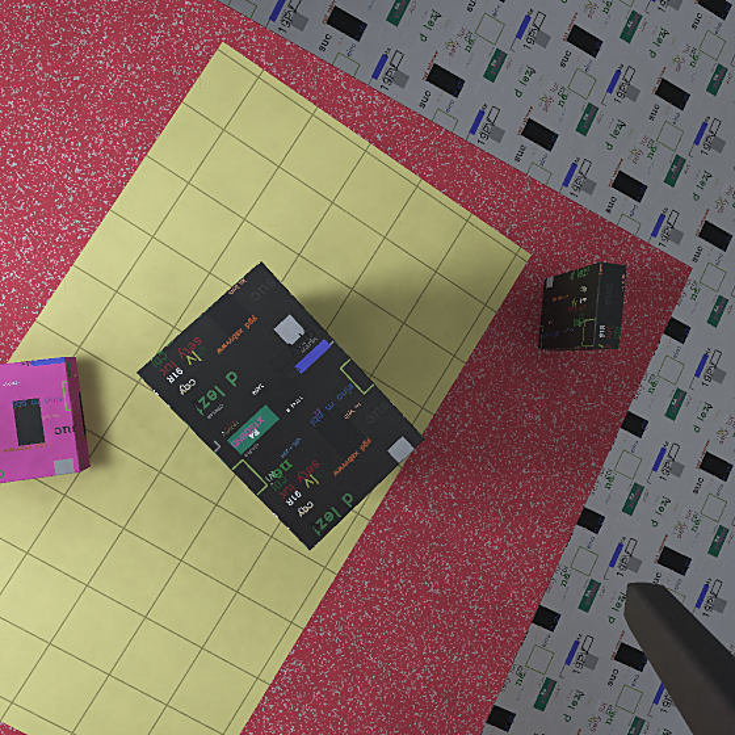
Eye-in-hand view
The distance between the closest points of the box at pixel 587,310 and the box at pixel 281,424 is 179 mm.
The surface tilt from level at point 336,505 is 0 degrees.
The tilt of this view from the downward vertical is 9 degrees.
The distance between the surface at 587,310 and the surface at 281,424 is 300 mm.
